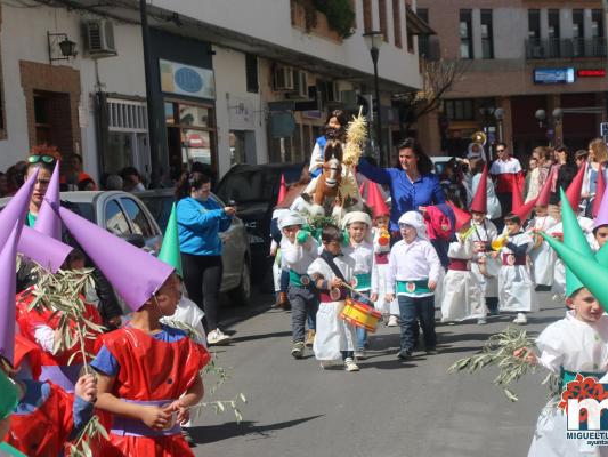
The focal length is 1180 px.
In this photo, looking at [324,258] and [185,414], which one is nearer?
[185,414]

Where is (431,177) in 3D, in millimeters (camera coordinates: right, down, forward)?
(1236, -491, 11446)

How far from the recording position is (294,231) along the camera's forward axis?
1127 centimetres

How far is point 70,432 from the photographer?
184 inches

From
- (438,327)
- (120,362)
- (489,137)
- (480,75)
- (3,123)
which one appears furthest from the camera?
(480,75)

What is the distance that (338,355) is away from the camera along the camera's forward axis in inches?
402

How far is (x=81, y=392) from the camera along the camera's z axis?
442cm

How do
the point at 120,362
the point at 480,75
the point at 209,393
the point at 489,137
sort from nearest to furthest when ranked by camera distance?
the point at 120,362
the point at 209,393
the point at 489,137
the point at 480,75

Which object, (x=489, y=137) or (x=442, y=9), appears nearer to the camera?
(x=489, y=137)

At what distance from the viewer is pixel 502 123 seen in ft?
206

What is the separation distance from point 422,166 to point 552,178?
11.2 ft

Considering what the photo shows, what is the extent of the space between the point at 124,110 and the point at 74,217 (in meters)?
16.5

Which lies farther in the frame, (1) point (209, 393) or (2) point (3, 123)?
(2) point (3, 123)

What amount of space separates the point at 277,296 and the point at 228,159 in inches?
505

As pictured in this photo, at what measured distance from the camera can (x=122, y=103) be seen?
21.0 metres

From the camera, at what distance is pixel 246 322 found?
13672 millimetres

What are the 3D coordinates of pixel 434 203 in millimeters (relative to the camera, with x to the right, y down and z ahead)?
(1254, -237, 11407)

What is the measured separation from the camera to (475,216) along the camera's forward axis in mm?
13298

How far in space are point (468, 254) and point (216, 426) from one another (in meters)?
5.33

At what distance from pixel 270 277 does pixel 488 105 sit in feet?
156

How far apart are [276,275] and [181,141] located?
1097 cm

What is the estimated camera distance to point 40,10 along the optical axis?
59.5 feet

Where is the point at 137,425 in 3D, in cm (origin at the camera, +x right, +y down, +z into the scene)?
(-69, 82, 491)
